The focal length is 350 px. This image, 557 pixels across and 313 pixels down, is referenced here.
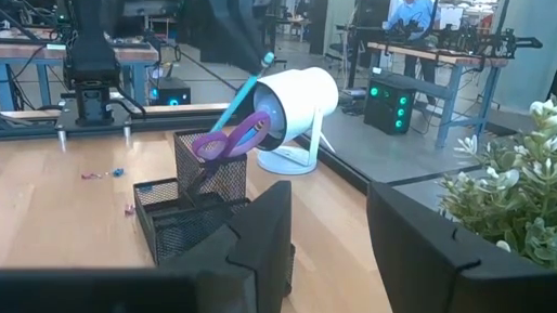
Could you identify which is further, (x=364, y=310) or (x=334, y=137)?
(x=334, y=137)

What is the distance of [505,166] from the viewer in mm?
152

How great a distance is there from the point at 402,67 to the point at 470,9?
0.913 metres

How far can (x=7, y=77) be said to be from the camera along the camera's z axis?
1699 millimetres

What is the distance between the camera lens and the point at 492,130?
135.21 inches

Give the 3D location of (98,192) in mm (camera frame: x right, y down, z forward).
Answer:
(-246, 49, 495)

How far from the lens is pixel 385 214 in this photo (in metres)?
0.088

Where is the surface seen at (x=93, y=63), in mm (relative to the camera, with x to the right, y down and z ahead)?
(-323, -164, 625)

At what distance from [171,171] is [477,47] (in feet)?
10.484

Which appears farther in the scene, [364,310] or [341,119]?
[341,119]

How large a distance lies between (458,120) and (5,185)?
355.0 cm

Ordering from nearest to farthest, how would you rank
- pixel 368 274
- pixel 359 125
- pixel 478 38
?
1. pixel 368 274
2. pixel 478 38
3. pixel 359 125

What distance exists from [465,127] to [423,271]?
4.150m

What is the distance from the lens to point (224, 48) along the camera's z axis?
312 mm

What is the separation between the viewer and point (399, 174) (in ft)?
8.964

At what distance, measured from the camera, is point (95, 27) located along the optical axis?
0.606 meters

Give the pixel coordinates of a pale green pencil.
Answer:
(242, 94)

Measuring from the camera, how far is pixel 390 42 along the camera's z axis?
348.2 cm
